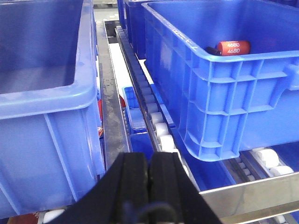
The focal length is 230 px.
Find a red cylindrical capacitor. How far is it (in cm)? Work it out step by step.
Position in the image: (230, 48)
Edge pixels: (217, 48), (249, 48)
Apparent span = 249 − 217 = 32 px
Physical span ≈ 8.8 cm
Depth = focal length × physical span / apparent span = 230 × 8.8 / 32 = 63.3 cm
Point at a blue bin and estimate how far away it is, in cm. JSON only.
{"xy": [219, 79], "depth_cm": 26.9}
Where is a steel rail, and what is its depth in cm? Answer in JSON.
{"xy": [247, 196], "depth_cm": 29.9}
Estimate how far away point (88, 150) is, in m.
0.242
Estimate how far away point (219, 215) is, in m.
0.304
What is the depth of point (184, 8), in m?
0.604
